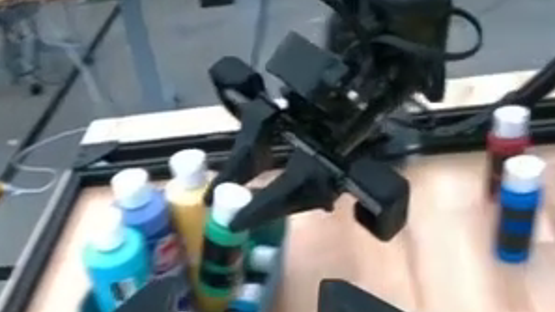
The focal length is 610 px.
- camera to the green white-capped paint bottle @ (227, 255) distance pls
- about 45.5 cm
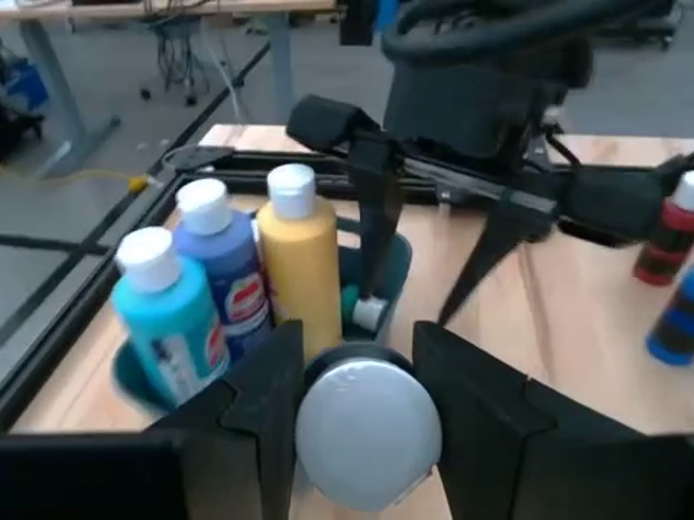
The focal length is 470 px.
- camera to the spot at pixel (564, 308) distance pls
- about 41.1 cm
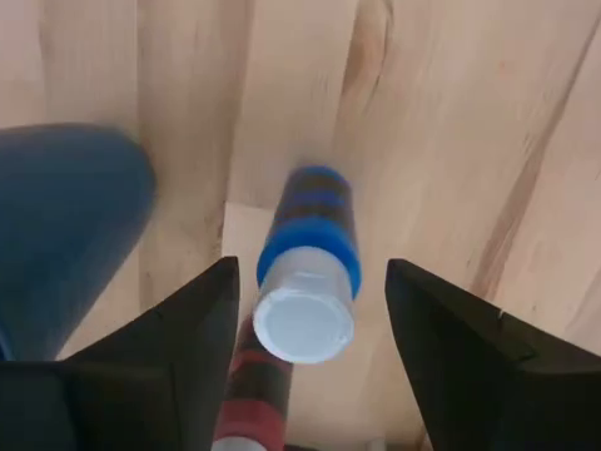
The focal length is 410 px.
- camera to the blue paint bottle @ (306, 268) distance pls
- about 10.8 cm
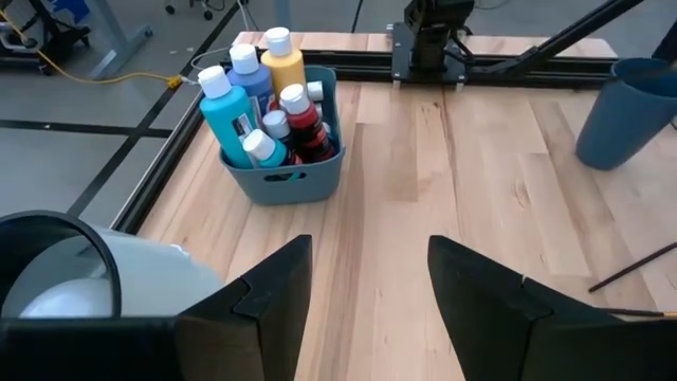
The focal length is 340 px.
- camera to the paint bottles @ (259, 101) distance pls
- about 38.6 cm
